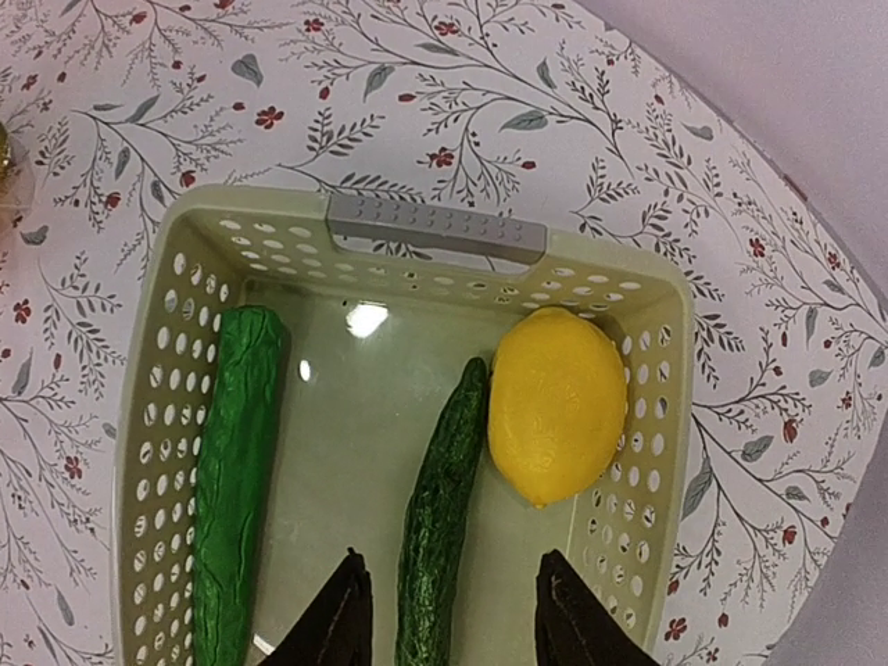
> Is the yellow fruit beyond where the jaws end up after a 6.8 centimeters advance along their pointing direction? Write 1 for yes and 0 for no.
1
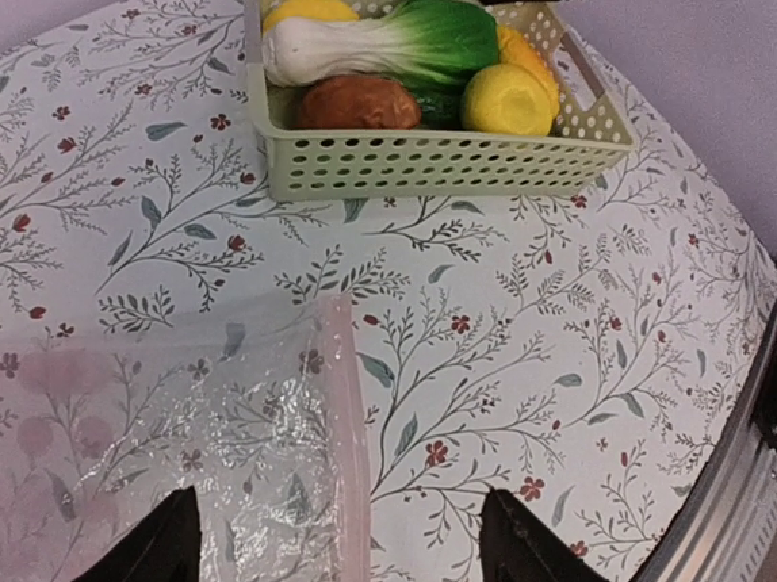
> Is the lemon near (504, 100) beyond where the jaws end up after a 10 centimeters advance along their pointing direction? Write 1 for yes and 0 for no.
1
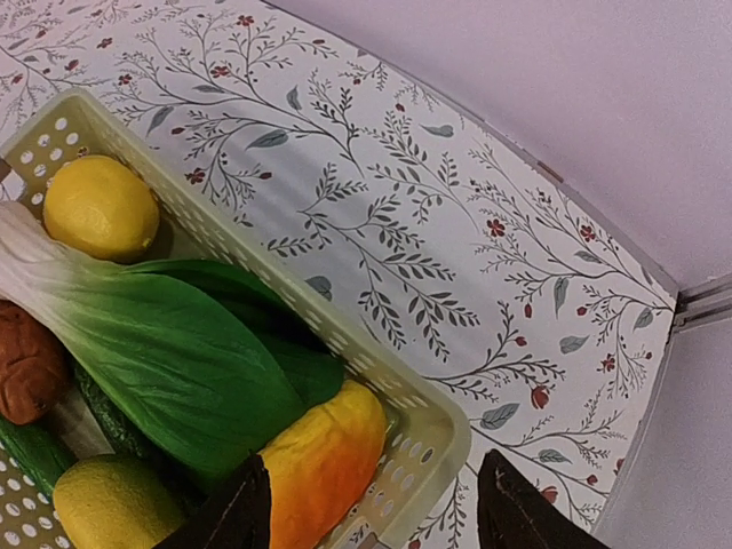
> Is the lemon near (100, 211) beyond where the jaws end up after a 20 centimeters advance along their pointing direction? Write 1 for yes and 0 for no.
0
